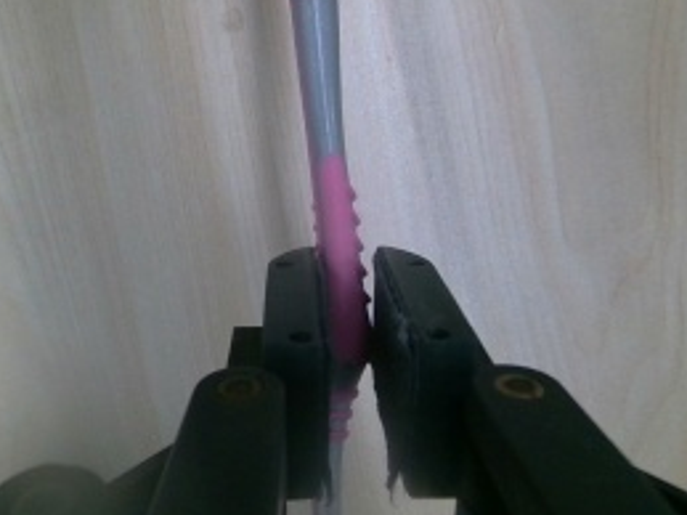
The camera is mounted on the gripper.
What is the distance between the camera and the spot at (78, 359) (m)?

0.157 m.

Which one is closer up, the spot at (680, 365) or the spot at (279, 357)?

The spot at (279, 357).

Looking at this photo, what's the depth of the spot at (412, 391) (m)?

0.079 m.

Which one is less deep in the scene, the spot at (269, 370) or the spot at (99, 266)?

The spot at (269, 370).

